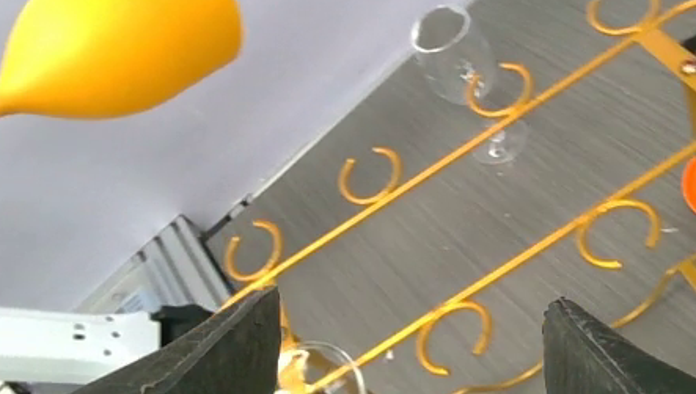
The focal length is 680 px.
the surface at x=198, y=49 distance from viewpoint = 35cm
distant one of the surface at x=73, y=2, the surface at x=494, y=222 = the surface at x=494, y=222
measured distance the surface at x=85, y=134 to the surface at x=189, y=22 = 55cm
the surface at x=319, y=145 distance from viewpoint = 91cm
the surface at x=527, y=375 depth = 59cm
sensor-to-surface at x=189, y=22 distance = 34cm
